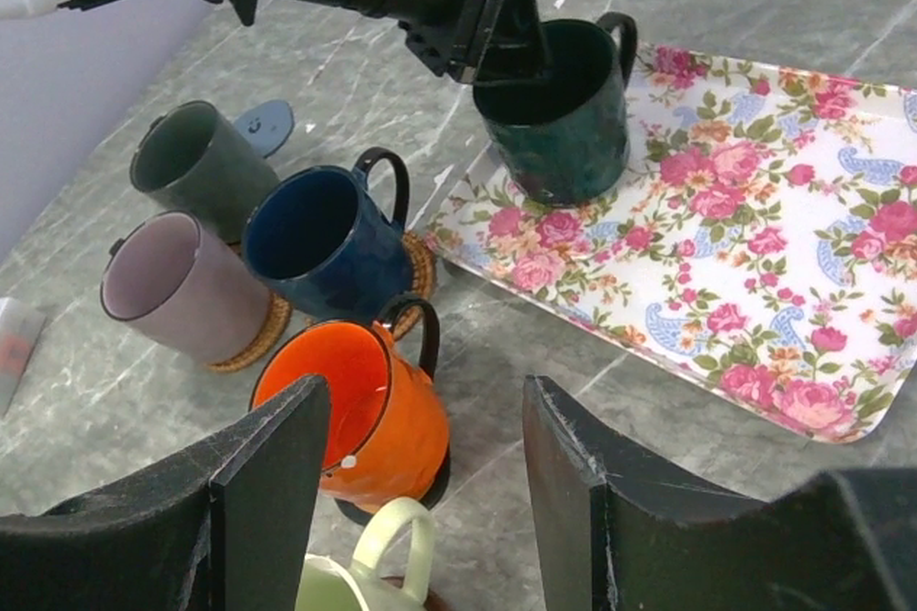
> Does reaching the navy cup seen at <299, 225> mean moving the hand left or right?
Left, as far as I can tell.
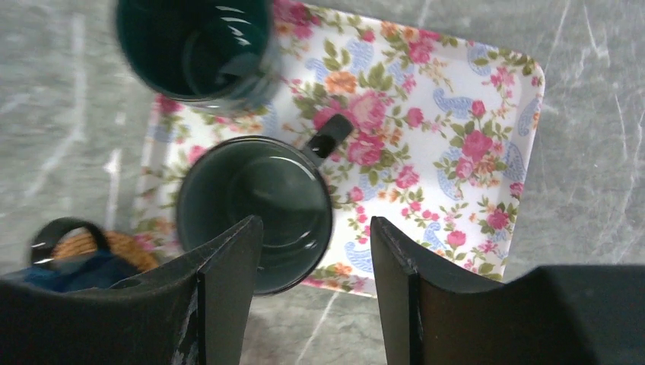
> Does reaching the dark green cup seen at <198, 43> mean moving the hand left or right?
Left, as far as I can tell.
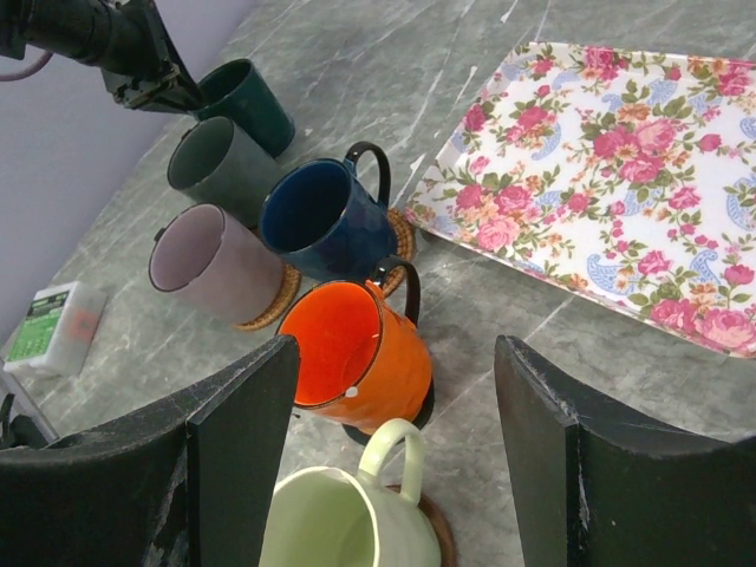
> Does reaching the dark grey mug seen at <223, 171> mean moving the hand left or right?
Left, as far as I can tell.
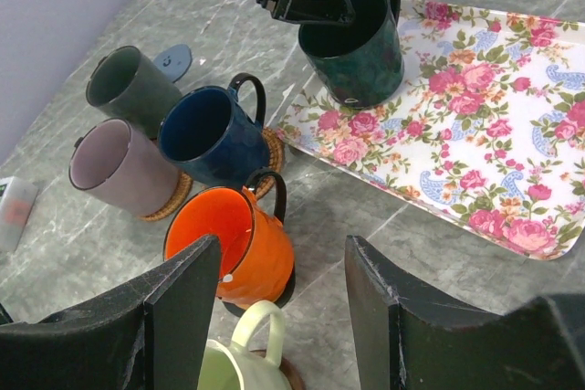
> Does reaching the dark grey mug seen at <132, 92> mean moving the hand left or right?
Left, as far as I can tell.
